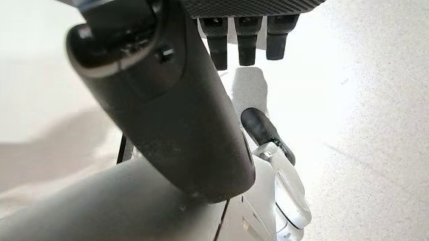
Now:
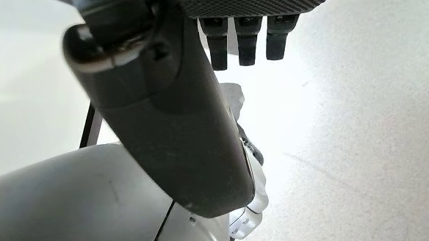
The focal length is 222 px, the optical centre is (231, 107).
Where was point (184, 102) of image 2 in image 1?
on the gripper
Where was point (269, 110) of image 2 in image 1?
[303, 109]
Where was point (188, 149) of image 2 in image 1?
on the gripper
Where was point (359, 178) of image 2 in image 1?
[401, 184]
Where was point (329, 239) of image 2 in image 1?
out of view
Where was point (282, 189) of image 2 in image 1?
[315, 190]
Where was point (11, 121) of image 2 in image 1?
[61, 124]
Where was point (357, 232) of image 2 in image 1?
[395, 239]
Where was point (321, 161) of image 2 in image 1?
[359, 164]
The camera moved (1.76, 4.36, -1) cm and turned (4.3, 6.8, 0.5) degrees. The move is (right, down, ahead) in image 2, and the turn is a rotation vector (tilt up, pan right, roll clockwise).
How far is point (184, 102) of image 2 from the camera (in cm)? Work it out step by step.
Match in image 1: it moves with the camera, so can't triangulate
Estimated depth ≈ 5.6 cm
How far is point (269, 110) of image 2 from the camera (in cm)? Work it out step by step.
Match in image 1: (303, 109)
Lens distortion: small
Without the rotation = (303, 109) rotated by (-4.3, -6.8, -0.5) degrees = (275, 125)
Parallax in y = 125 - 110 = 15 px
Pixels from centre = 125 - 107 = 18 px
Depth = (focal length × move down - pixels from centre × move ahead) / parallax = (222 × 4.36 - 18 × (-1)) / 15 = (967.92 - (-18)) / 15 = 985.92 / 15 = 65.7 cm
